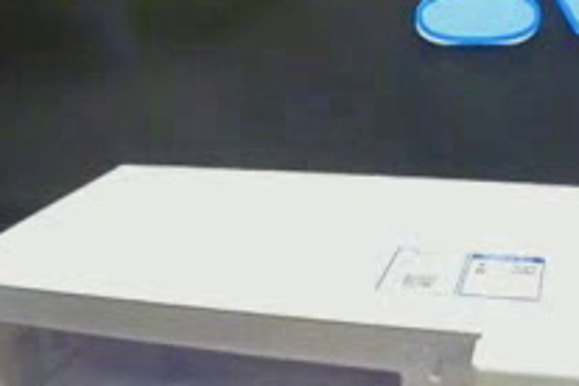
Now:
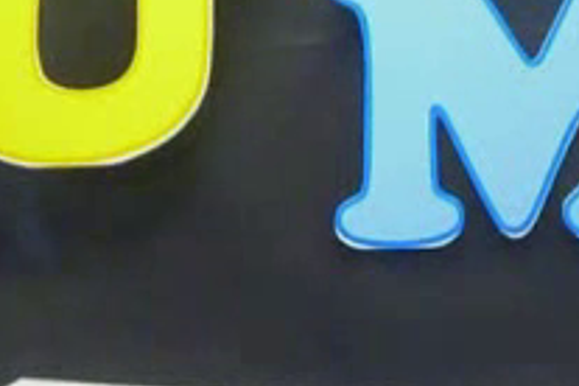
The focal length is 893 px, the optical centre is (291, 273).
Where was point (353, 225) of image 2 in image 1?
[433, 21]
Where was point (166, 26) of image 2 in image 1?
out of view
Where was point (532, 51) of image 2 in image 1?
out of view
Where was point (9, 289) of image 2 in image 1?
[105, 87]
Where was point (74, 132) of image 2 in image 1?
out of view
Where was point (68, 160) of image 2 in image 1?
out of view
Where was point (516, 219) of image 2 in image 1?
out of view
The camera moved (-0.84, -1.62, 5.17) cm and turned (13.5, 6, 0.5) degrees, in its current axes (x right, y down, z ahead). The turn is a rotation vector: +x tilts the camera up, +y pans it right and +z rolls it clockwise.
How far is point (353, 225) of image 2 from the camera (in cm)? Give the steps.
In image 1: (433, 21)
Lens distortion: too large to triangulate
Depth by eye ≈ 78.1 cm
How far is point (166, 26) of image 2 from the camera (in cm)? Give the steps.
In image 1: out of view, so can't triangulate
Depth by eye ≈ 79.2 cm
